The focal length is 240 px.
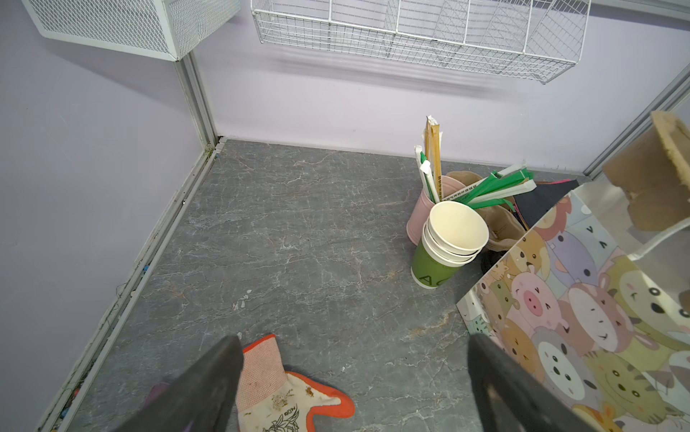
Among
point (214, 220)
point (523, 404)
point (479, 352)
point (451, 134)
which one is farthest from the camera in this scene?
point (451, 134)

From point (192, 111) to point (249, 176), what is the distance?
0.219 meters

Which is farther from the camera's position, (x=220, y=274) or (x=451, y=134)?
(x=451, y=134)

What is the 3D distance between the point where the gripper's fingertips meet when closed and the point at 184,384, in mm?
54

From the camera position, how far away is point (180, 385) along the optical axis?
6.9 cm

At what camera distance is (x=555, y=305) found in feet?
0.835

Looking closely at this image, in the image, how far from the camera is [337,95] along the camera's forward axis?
0.626m

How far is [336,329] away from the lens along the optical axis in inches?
15.18

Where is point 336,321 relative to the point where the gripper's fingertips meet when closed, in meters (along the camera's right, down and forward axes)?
(-0.019, 0.114, 0.299)

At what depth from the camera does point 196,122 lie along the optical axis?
625 millimetres

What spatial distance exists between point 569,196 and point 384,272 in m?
0.295

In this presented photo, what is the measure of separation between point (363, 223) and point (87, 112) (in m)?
0.480

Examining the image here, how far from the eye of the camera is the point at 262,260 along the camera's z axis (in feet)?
1.466

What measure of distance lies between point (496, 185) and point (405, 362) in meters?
0.295

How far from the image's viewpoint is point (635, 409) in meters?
0.198

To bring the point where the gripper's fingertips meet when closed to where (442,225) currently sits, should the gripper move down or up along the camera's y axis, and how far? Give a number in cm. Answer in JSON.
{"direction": "up", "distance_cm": 3.1}

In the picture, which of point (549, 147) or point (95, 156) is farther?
point (549, 147)

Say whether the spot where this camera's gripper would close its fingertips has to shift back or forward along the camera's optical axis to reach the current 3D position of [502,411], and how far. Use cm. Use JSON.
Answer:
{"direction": "back", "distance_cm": 1.8}

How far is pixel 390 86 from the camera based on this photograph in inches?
24.21

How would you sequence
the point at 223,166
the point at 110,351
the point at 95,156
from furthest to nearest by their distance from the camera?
the point at 223,166 > the point at 95,156 > the point at 110,351

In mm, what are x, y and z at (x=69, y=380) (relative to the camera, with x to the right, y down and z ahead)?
(-389, 219, 338)

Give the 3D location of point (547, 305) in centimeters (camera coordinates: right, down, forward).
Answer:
(21.7, 9.4, 26.4)

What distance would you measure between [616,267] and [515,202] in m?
0.390

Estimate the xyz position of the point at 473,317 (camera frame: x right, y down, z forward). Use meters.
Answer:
(0.203, 0.158, 0.391)

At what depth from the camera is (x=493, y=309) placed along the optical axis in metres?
0.348

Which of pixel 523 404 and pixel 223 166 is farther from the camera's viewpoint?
pixel 223 166

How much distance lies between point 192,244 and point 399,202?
0.442 metres
